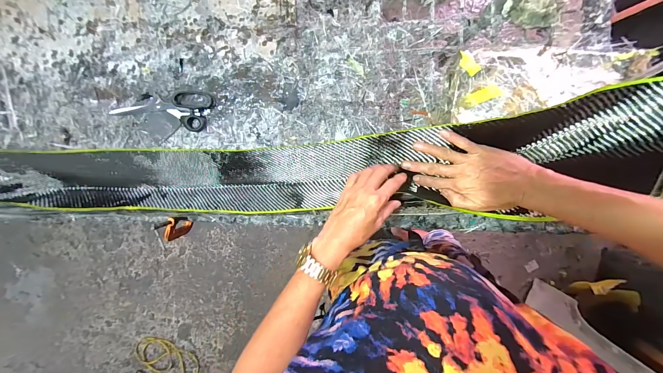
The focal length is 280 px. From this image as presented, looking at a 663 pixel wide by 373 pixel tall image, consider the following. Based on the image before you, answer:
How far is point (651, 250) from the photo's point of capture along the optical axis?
0.283 m

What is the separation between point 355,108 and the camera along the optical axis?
580 mm

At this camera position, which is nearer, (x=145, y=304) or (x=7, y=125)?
(x=7, y=125)

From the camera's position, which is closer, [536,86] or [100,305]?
[536,86]

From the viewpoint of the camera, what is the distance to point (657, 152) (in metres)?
0.355

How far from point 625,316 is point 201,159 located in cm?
182.9

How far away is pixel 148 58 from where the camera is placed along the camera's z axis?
2.012 feet

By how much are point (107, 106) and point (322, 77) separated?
1.590 ft

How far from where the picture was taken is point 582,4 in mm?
505

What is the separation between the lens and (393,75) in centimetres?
57.2

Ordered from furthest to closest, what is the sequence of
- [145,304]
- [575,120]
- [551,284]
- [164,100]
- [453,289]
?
[145,304], [551,284], [164,100], [575,120], [453,289]

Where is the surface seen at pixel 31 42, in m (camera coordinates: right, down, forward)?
(-0.663, -0.319, 0.624)

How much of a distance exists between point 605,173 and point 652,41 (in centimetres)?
113.3

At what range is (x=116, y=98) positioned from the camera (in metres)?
0.625

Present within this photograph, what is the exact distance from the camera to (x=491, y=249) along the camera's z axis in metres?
1.394

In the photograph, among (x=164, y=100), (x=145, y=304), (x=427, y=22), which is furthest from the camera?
(x=145, y=304)

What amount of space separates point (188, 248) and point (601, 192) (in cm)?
161.6

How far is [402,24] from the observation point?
560mm

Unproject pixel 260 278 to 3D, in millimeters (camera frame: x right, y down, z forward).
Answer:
(-376, 486, 1492)

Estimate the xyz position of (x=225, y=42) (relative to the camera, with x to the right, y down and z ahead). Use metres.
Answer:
(-0.222, -0.300, 0.589)

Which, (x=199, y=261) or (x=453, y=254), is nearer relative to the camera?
(x=453, y=254)

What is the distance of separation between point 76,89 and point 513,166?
0.872 metres

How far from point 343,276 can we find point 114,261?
1.630m
